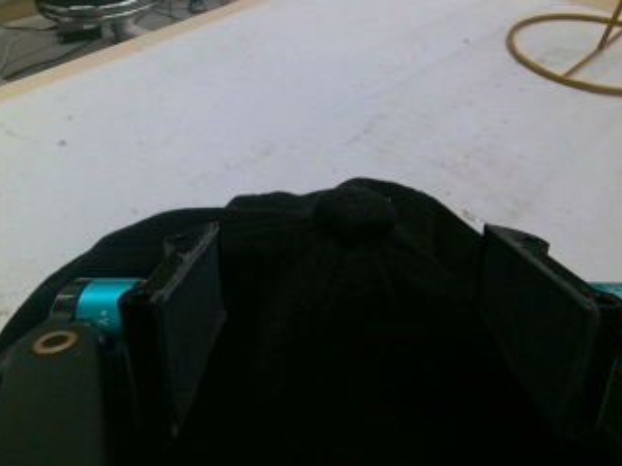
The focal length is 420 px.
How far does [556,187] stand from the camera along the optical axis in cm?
26.8

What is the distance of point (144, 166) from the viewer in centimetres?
28.6

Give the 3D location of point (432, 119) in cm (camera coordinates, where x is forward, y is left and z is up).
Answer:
(31.9, -9.2, 8.6)

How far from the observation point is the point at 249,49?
401 mm

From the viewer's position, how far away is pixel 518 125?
0.315m

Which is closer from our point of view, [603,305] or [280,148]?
[603,305]

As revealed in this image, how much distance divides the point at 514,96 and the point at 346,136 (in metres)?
0.150

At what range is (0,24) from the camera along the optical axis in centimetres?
199.3

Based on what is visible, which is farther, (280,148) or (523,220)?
(280,148)

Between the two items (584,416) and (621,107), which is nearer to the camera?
(584,416)

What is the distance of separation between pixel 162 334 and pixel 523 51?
17.18 inches

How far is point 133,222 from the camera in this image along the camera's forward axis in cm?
25.1

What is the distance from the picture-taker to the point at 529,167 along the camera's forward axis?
0.923 feet

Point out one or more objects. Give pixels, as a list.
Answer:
- top button [354,210]

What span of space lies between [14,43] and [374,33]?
2107 mm

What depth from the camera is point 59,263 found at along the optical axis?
230 millimetres

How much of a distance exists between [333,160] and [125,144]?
0.150 meters

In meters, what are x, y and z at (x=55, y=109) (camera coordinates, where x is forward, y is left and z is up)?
(0.333, 0.204, 0.098)
